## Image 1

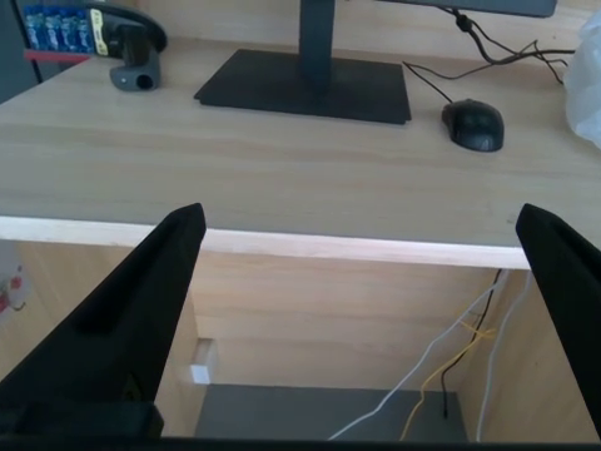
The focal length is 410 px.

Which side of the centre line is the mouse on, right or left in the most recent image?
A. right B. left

A

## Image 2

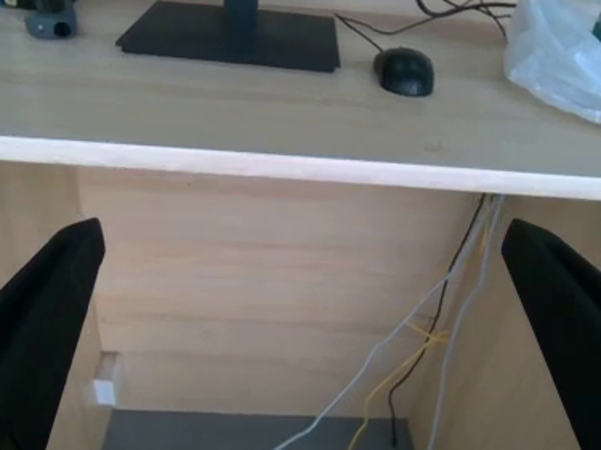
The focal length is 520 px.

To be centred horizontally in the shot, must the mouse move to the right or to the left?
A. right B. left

B

